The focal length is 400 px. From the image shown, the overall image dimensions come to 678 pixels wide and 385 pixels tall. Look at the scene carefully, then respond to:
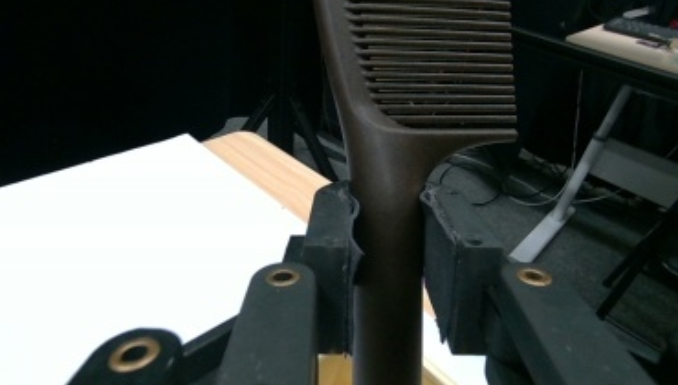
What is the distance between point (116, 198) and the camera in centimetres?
41.9

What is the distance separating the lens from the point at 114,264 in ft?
1.149

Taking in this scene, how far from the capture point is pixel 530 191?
1674 millimetres

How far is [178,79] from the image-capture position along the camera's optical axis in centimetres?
124.5

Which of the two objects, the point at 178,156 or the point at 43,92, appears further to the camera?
the point at 43,92

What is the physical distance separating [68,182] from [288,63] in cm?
102.3

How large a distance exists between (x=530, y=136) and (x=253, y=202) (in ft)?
5.240

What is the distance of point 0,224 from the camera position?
0.374 m

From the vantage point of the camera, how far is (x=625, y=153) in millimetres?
1278

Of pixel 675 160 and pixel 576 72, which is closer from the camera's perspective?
pixel 675 160

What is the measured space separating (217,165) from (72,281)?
0.659 feet

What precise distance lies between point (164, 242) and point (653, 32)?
1265 mm

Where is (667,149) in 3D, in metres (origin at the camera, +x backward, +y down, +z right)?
(-1.313, -0.147, 1.126)

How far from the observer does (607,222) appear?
155.5 cm

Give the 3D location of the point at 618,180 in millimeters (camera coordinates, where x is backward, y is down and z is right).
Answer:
(-1329, -41, 962)

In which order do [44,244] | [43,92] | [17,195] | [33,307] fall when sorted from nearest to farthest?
[33,307]
[44,244]
[17,195]
[43,92]

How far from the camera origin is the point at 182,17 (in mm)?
1169

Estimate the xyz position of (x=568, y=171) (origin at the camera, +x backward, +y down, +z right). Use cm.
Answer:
(-162.4, -8.8, 96.1)

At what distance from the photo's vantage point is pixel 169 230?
0.391 meters

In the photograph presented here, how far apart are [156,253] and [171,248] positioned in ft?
0.043

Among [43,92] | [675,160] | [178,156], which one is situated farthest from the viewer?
[675,160]

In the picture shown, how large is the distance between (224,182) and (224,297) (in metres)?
0.167
